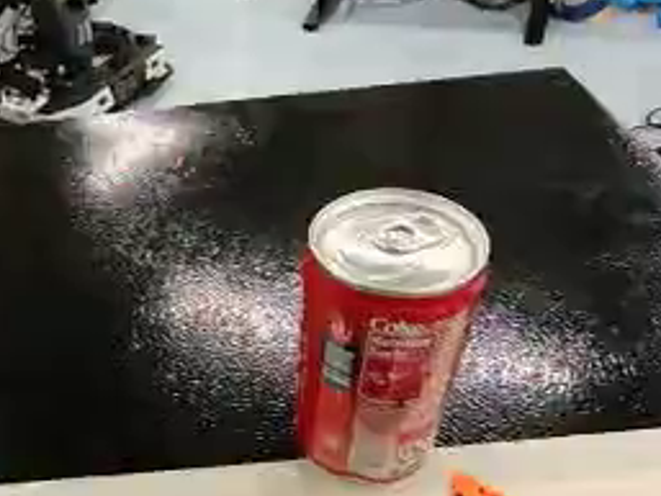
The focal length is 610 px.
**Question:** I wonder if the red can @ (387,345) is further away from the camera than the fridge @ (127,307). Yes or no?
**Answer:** no

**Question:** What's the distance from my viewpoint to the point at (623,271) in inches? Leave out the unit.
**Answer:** 14

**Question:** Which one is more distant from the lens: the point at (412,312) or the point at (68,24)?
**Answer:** point at (68,24)

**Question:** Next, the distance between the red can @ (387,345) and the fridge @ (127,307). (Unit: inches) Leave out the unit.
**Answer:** 7

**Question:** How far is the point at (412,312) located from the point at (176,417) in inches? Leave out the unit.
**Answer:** 5

